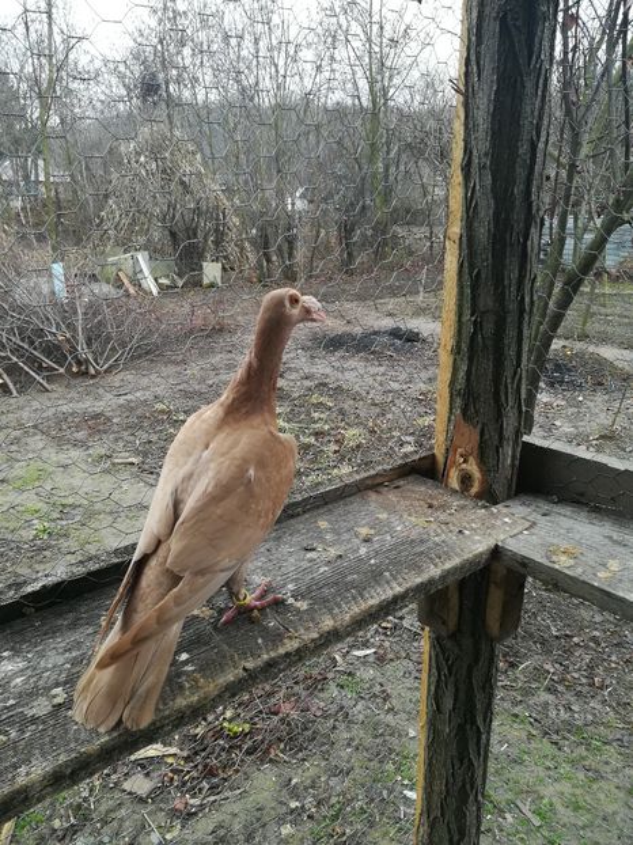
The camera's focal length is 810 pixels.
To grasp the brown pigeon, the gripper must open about 11.0 cm.
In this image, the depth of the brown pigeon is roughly 57.1 cm.
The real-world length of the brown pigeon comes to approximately 34.0 cm.
